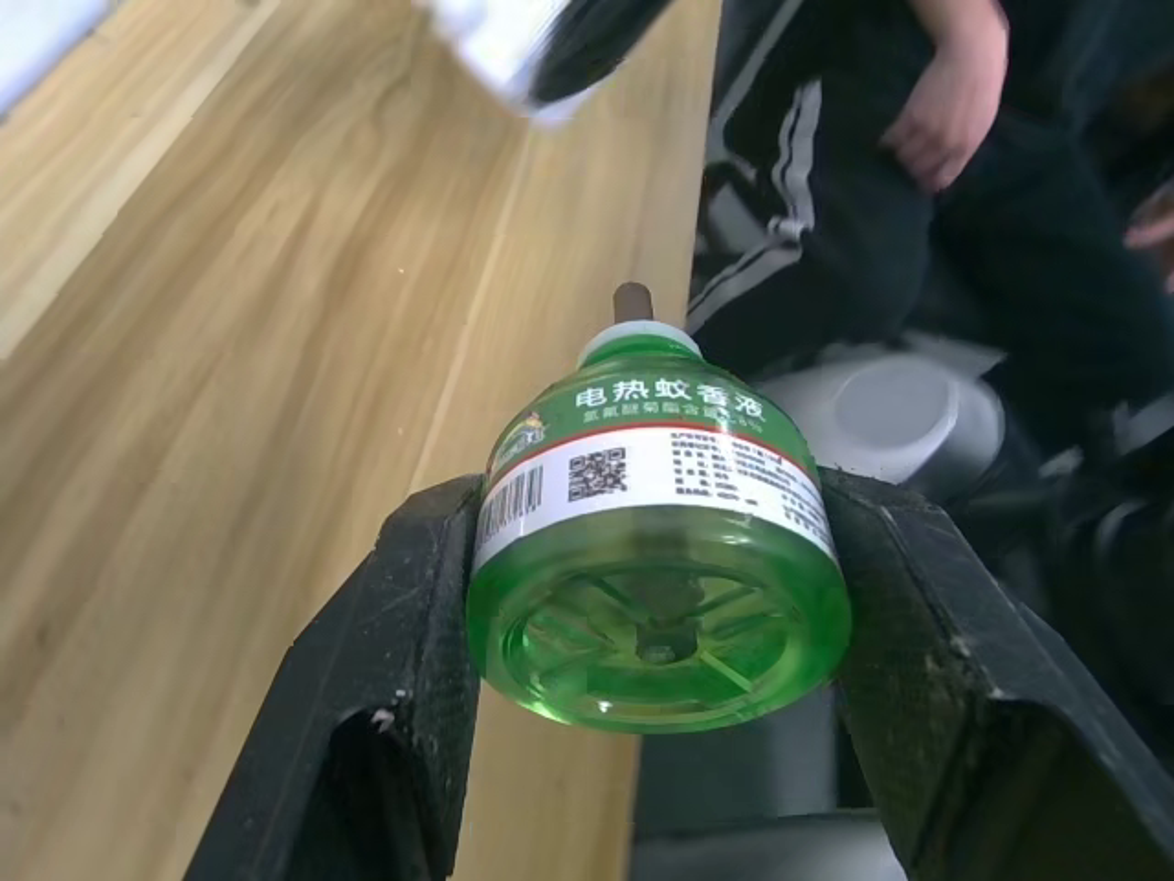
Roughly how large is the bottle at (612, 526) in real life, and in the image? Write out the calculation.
Actual span ≈ 4.6 cm
Endpoints: (506, 430), (800, 697)
Span in the image = √((800 - 506)² + (697 - 430)²) = 397 px
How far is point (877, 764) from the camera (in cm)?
7.3
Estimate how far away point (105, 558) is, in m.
0.209
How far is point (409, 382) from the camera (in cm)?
27.2
